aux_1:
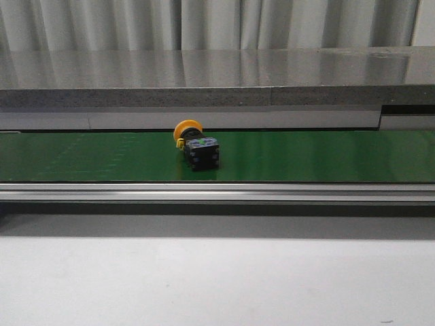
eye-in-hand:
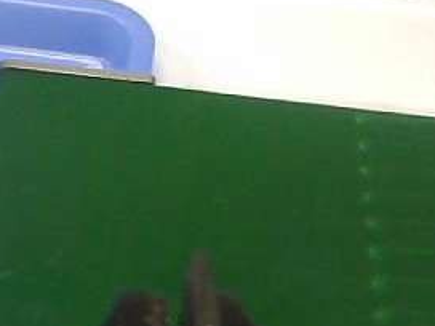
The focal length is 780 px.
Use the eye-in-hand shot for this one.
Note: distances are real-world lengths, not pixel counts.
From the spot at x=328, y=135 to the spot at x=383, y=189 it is 0.037 metres.
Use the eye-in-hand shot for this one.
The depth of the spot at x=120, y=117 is 0.365 metres.
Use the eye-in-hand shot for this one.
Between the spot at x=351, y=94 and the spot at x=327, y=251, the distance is 0.173 metres.
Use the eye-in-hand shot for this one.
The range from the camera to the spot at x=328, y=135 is 0.375 metres.
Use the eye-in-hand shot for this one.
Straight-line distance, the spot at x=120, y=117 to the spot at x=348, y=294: 0.131 metres.
